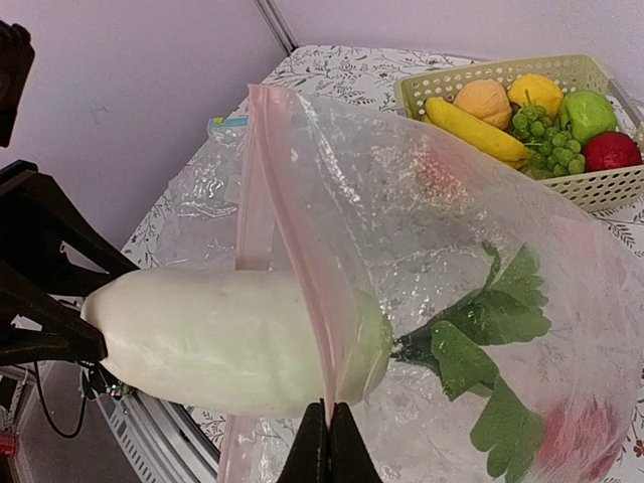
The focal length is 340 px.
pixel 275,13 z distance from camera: 70.5 cm
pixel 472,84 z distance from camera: 37.7 cm
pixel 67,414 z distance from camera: 46.7 cm
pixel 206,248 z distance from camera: 51.8 cm
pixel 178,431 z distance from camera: 37.7 cm
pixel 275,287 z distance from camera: 11.8 cm
